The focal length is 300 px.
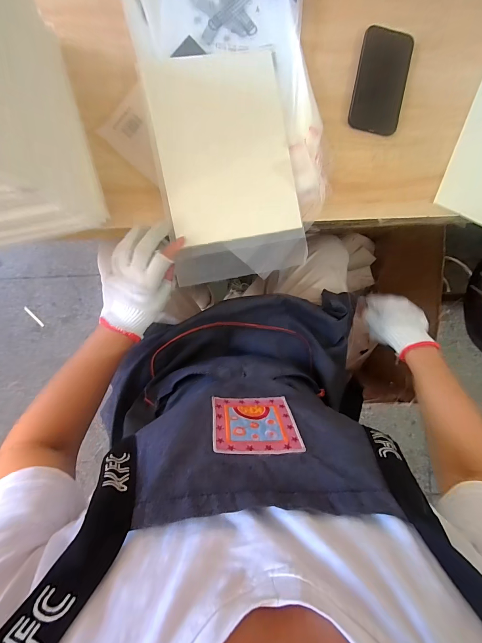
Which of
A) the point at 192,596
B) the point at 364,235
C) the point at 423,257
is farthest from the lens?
the point at 364,235

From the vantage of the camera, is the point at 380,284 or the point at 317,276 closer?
the point at 317,276

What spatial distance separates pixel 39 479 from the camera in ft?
0.792

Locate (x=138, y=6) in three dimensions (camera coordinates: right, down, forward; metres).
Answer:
(-0.138, -0.426, 0.405)

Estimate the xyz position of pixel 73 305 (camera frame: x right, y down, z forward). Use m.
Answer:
(-0.721, -0.069, 1.295)

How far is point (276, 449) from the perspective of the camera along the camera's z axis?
0.263 m

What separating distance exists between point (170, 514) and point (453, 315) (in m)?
1.503

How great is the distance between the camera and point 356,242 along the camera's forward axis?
1.158m

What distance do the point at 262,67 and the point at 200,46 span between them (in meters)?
0.091

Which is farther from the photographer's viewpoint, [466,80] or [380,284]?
[380,284]

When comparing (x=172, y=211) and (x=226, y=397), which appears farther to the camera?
(x=172, y=211)

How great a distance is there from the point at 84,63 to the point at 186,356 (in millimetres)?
441

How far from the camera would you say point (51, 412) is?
354 mm

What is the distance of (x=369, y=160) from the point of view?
462mm

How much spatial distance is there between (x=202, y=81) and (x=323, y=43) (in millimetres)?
192

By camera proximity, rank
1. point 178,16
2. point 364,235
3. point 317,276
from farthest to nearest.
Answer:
point 364,235 > point 317,276 > point 178,16

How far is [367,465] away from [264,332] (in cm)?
30.8

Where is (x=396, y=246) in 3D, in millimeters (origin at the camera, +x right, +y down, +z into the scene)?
(540, -261, 1040)

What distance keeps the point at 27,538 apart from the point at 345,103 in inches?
24.06

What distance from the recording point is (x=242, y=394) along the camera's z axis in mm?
340

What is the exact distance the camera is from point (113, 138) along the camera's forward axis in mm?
421

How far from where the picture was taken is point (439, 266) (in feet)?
2.756

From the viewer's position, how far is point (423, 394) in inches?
17.29
